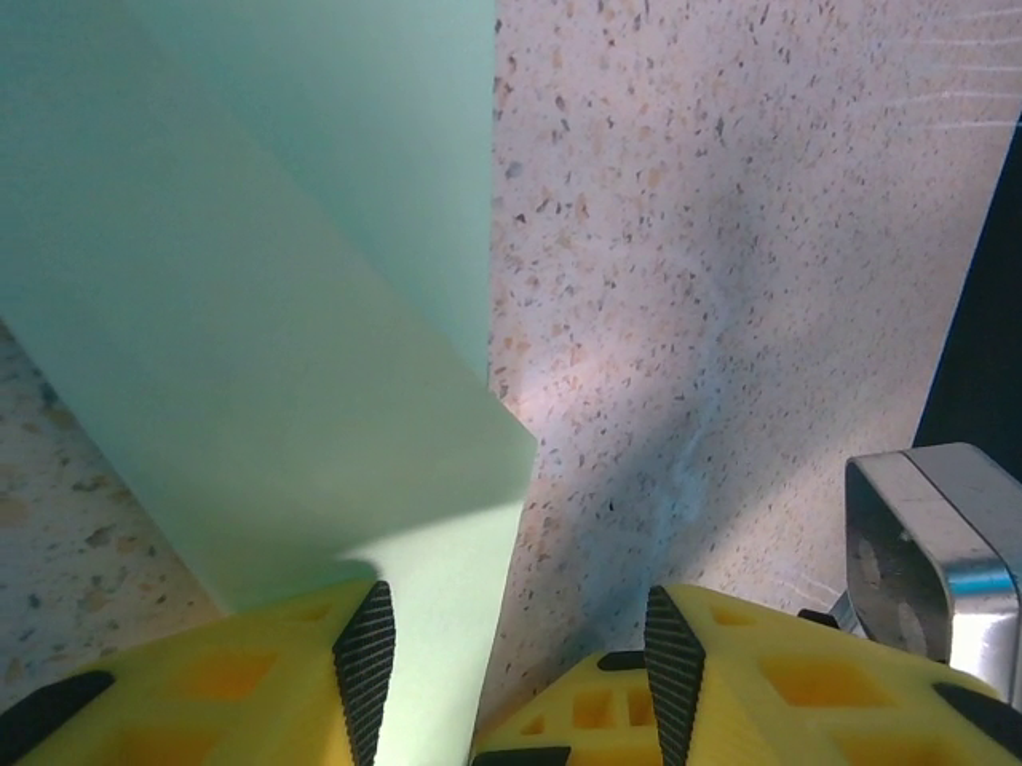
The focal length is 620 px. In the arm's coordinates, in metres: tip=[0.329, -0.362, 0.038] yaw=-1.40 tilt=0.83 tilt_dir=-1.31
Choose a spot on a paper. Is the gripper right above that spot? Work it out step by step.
Paper: at (289, 319)
Spot straight below the gripper: (446, 561)
Gap right in the picture ≈ -0.018 m
Gap up in the picture ≈ 0.046 m
Picture right, in the arm's axes = (cos(yaw), sin(yaw)) = (cos(-1.40), sin(-1.40)) = (0.170, -0.985)
Picture up, in the arm's axes = (-sin(yaw), cos(yaw)) = (0.985, 0.170)
Move = gap right * picture right + gap up * picture up = -0.018 * (0.170, -0.985) + 0.046 * (0.985, 0.170) = (0.042, 0.026) m
Goal = tip + move = (0.329, -0.362) + (0.042, 0.026) = (0.371, -0.336) m
Distance to move = sqrt(0.042^2 + 0.026^2) = 0.049 m
Lined up (within 0.02 m)? 0.049 >= 0.02, so no
